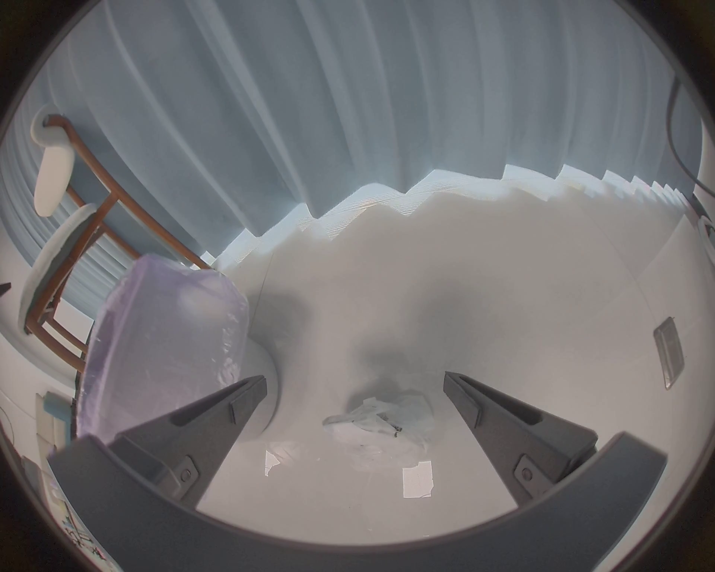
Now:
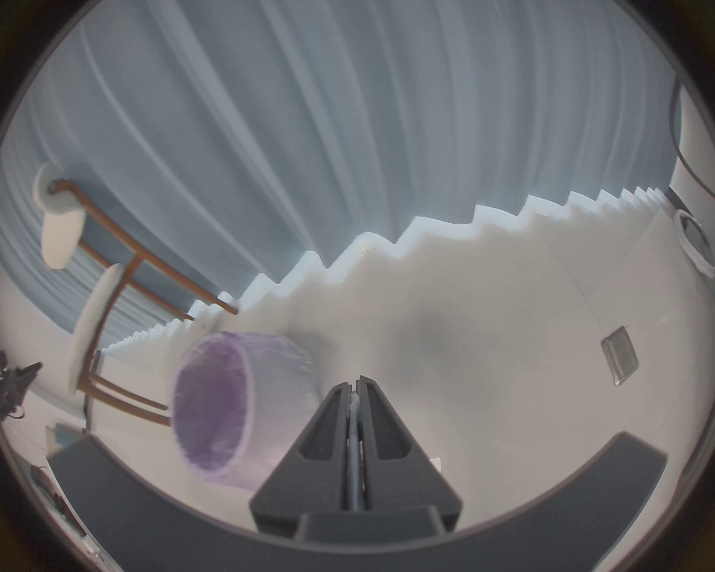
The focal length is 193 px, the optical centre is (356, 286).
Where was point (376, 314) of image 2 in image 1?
[373, 276]
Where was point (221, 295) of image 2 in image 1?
[201, 253]
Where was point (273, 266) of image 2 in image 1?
[257, 217]
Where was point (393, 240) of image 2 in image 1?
[402, 192]
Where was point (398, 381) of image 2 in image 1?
[394, 368]
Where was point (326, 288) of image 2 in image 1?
[314, 245]
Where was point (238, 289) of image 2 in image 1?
[218, 247]
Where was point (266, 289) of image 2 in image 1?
[249, 248]
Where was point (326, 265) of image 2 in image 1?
[318, 217]
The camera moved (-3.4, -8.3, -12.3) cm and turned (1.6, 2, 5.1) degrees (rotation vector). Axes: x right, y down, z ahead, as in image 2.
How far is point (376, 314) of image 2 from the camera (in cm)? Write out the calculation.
Match in image 1: (373, 276)
Lens distortion: small
Without the rotation = (373, 276) rotated by (-1.6, -2, -5.1) degrees = (366, 280)
Shift in y = 280 - 314 = -34 px
Pixels from centre = 280 - 286 = -6 px
Depth = (focal length × move down - pixels from centre × move ahead) / shift = (193 × (-8.3) - (-6) × (-12.3)) / (-34) = (-1601.9 - 73.8) / (-34) = -1675.7 / (-34) = 49.3 cm
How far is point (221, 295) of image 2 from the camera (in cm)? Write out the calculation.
Match in image 1: (201, 253)
Lens distortion: too large to triangulate
Depth by eye ≈ 64.4 cm
